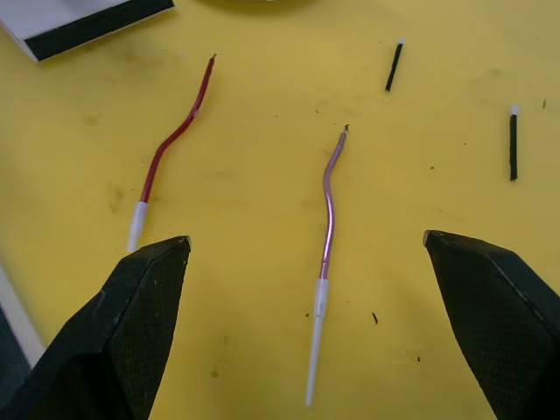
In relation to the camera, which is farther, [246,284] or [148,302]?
[246,284]

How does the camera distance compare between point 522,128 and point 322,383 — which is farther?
point 522,128

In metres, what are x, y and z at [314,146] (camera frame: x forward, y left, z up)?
(0.175, -0.016, 0.031)

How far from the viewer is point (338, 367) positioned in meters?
0.126

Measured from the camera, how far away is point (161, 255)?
8.1cm

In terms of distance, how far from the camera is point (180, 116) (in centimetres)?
17.2

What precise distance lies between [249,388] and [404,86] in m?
0.183

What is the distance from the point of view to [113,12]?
0.183 m

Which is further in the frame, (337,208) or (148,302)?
(337,208)

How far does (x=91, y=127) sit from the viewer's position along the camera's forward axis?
16.4 centimetres

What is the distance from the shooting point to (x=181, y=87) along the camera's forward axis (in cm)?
18.1

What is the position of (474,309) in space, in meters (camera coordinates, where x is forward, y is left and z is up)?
(0.079, -0.045, -0.024)

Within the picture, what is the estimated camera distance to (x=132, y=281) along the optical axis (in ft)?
0.226

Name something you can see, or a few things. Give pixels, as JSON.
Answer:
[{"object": "purple wire", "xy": [328, 210]}]

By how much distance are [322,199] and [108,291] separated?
4.32 inches

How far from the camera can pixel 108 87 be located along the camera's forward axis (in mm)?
177

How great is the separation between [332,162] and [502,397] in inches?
4.62

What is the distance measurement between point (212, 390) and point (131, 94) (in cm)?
14.6
